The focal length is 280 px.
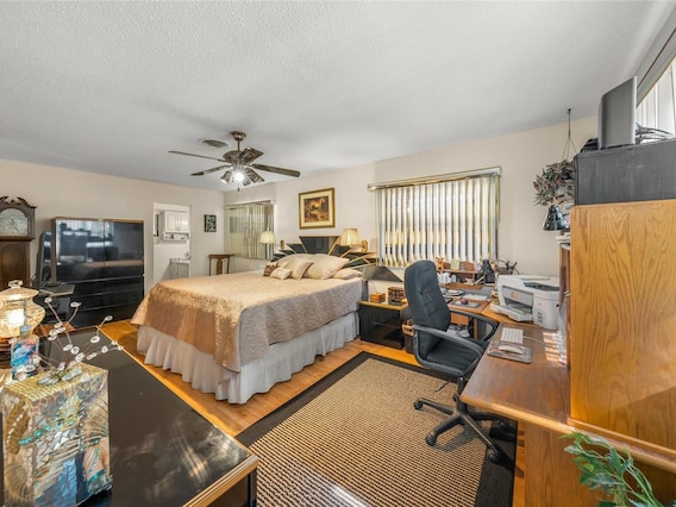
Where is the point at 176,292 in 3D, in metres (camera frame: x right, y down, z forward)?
(-1.66, 0.40, 2.92)

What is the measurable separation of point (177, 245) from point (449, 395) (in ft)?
17.7

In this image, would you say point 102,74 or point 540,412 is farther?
point 102,74

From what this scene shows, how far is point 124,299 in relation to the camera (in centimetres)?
462

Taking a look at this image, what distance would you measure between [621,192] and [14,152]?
5.65 metres

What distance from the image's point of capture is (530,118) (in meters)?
2.61

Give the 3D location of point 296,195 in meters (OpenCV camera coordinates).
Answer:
(-0.72, -1.00, 4.93)

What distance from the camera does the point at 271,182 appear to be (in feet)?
17.3

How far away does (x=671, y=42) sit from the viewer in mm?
1466

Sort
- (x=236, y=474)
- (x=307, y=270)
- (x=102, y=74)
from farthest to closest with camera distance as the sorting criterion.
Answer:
(x=307, y=270), (x=102, y=74), (x=236, y=474)

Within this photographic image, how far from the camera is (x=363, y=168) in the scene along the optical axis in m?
4.14

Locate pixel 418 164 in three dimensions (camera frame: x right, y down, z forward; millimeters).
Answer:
(1023, -1134, 3631)

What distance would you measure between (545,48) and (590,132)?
1.46 m

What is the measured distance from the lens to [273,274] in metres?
3.96

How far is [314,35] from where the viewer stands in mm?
1550

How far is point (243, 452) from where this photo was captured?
0.77 m

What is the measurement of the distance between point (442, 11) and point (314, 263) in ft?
10.0

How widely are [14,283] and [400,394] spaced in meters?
2.50

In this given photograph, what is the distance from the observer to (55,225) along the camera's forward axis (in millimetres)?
3863

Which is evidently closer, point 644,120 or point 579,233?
point 579,233

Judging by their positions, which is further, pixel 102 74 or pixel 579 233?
pixel 102 74

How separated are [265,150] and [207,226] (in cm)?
327

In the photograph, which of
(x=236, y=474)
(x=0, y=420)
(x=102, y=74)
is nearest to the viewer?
(x=236, y=474)
